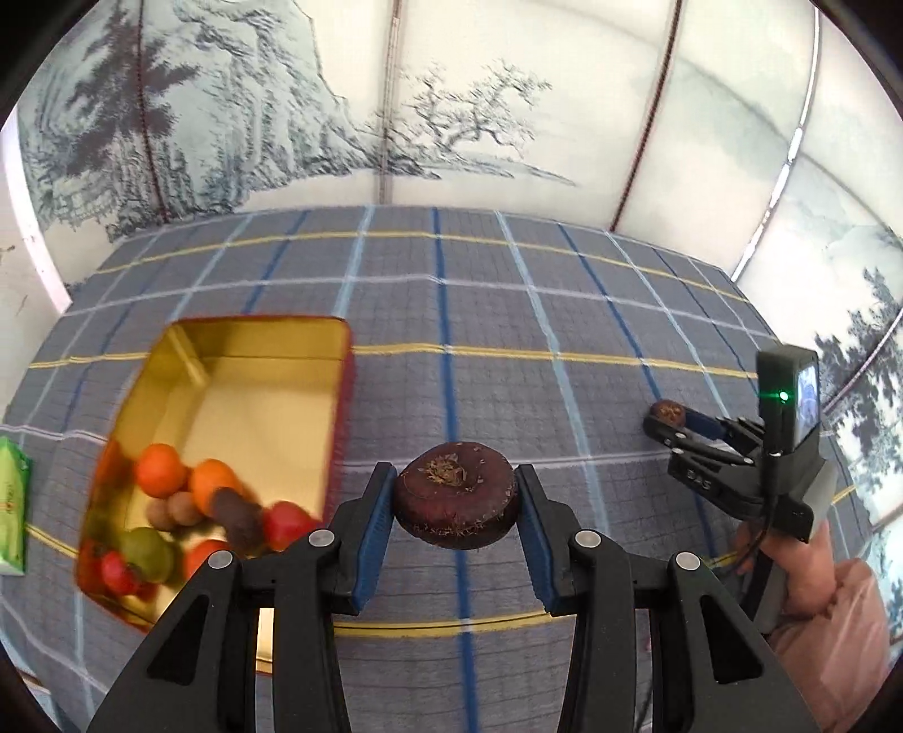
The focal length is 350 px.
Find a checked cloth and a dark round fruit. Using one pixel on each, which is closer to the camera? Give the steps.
Checked cloth: at (508, 316), depth ≈ 34.4 cm
Dark round fruit: at (455, 503), depth ≈ 9.6 cm
Comparison: 9.6 < 34.4
Closer: dark round fruit
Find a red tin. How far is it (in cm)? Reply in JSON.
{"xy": [237, 395], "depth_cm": 24.3}
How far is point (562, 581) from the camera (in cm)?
6.3
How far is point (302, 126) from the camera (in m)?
0.450
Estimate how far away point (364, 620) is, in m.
0.159
